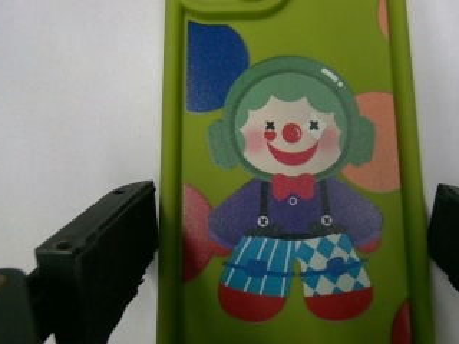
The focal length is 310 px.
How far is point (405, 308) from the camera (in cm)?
8.0
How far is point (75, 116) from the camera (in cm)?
10.3
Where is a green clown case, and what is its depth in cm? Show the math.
Position in the image: (293, 255)
Endpoints: (161, 172), (419, 172)
Size in pixels = 419 − 161 = 258 px
Real size ≈ 7.0 cm
Depth = focal length × real size / size in pixels = 310 × 7.0 / 258 = 8.4 cm
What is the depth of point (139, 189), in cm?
7.7
